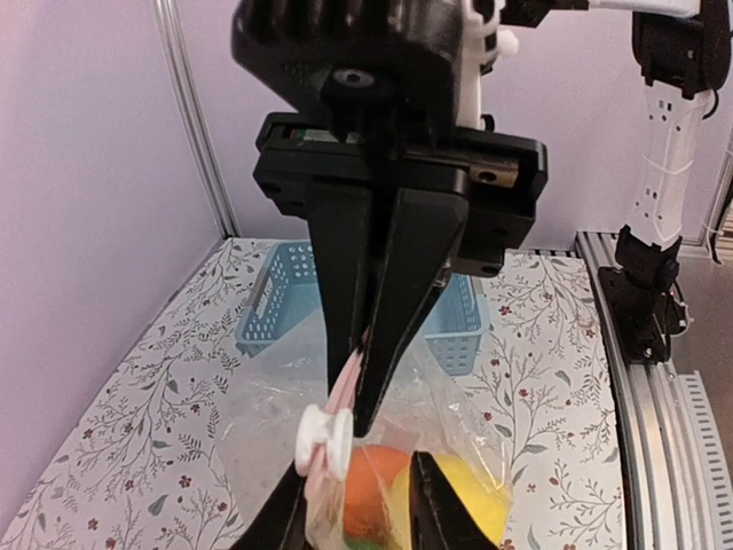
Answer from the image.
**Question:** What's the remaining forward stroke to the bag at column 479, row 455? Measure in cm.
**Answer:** 18.8 centimetres

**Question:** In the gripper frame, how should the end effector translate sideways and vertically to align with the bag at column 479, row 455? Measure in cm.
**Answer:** Right: 12.2 centimetres; down: 24.9 centimetres

